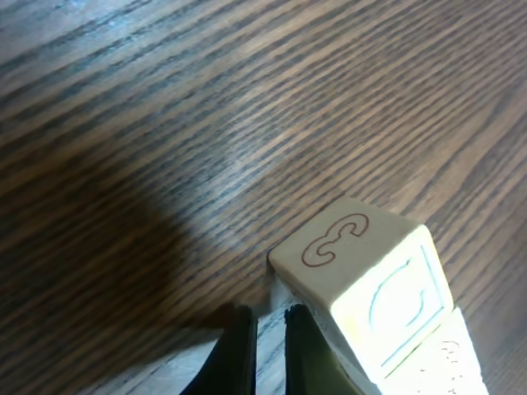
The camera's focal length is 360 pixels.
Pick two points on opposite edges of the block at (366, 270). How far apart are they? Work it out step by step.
Real size ~ 4.1 cm
Opposite edges: (321, 211), (421, 342)
Apparent size = sqrt((421 - 321)**2 + (342 - 211)**2) = 165 px
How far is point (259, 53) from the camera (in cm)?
8.5
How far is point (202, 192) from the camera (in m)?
0.09
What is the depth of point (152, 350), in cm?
9.1
